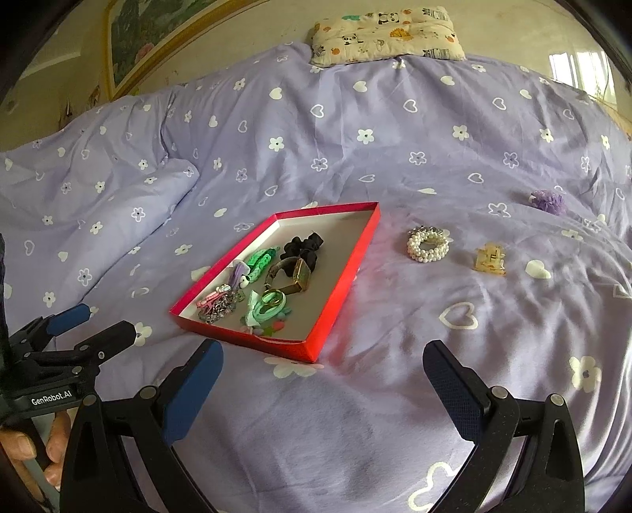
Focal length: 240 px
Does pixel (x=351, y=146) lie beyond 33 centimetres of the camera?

yes

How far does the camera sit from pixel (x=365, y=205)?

38.9 centimetres

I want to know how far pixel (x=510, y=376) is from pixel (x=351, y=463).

12.2 centimetres

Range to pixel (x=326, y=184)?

54.4 centimetres

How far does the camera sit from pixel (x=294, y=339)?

21.7 centimetres

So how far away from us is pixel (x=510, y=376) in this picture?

12.0 centimetres

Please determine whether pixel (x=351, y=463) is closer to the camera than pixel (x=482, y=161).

yes

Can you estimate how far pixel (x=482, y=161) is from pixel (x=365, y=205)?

34.9 centimetres

